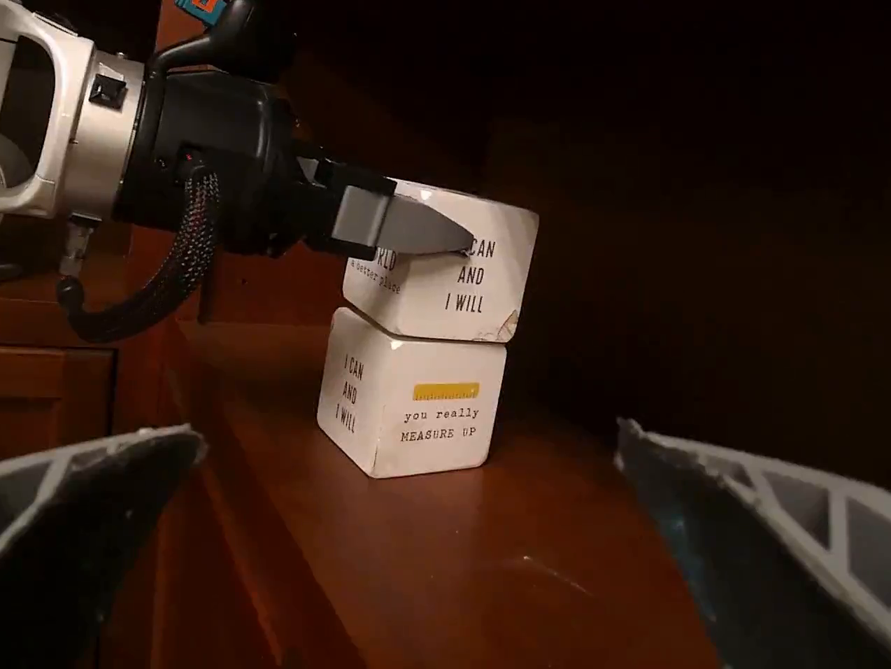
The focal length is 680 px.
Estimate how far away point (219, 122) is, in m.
0.291
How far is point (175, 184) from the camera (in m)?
0.285
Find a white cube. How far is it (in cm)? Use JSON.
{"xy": [404, 404], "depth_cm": 35.5}
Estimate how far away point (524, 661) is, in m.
0.225
